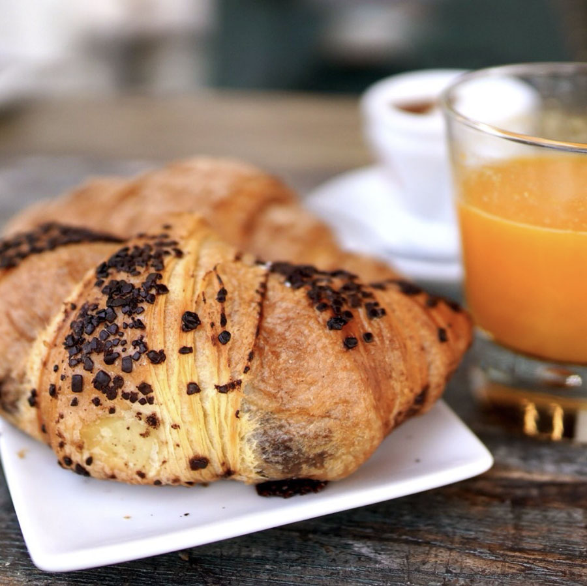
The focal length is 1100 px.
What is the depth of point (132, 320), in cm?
29.7
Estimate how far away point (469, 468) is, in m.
0.301
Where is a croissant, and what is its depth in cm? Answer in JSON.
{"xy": [218, 202], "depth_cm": 37.7}
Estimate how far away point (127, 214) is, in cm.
37.0
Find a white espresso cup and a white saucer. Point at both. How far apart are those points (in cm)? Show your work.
White espresso cup: pixel (424, 131), depth ≈ 42.1 cm
White saucer: pixel (387, 225), depth ≈ 44.2 cm
Offset in the image plane ≈ 3.7 cm
Depth offset = 44.2 − 42.1 = 2.1 cm
Distance = √(offset in the image plane² + depth offset²) = √(3.7² + 2.1²) = 4.3 cm
